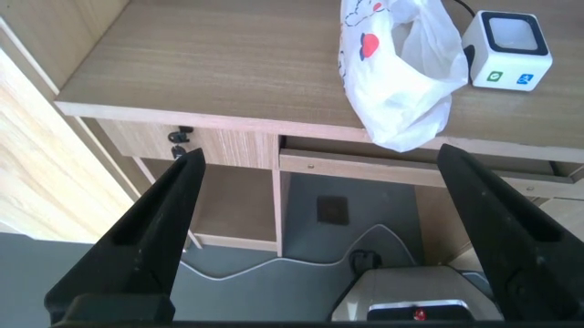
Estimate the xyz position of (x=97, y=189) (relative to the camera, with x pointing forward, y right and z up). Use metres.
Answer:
(0.656, -0.413, -0.044)

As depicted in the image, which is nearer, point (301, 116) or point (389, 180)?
point (301, 116)

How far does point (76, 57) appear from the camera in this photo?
0.47 m

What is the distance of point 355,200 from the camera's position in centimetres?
113.3

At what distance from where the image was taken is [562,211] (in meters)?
0.58

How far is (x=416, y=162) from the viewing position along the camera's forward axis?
1.651ft

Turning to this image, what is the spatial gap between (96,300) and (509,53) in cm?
55.1

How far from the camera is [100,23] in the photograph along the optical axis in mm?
510

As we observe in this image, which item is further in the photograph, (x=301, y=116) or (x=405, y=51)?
(x=405, y=51)

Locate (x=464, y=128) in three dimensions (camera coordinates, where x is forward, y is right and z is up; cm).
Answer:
(41.9, 24.9, 5.6)

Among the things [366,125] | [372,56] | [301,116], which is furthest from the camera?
[301,116]

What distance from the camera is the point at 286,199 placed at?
84.8cm

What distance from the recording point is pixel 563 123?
43.5cm

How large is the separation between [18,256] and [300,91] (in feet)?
3.93

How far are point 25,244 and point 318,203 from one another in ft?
3.47

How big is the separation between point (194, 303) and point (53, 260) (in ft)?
1.77

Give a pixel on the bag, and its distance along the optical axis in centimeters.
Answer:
(401, 82), 31.7 centimeters

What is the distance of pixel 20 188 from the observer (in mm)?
698
